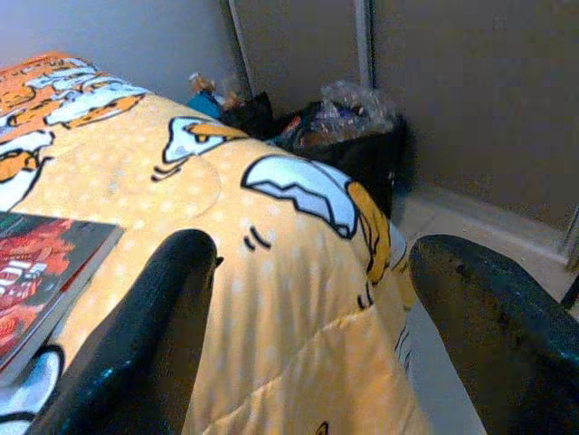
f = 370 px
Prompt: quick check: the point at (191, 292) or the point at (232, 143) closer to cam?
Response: The point at (191, 292)

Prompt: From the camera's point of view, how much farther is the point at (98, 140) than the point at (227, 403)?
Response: 19.4 cm

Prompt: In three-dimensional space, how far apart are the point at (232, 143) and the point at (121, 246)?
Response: 18.0 cm

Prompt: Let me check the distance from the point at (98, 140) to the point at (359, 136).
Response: 66.8 cm

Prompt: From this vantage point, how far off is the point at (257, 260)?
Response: 30.7 cm

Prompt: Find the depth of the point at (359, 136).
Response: 97.1 cm

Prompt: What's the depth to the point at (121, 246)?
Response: 31.2 cm

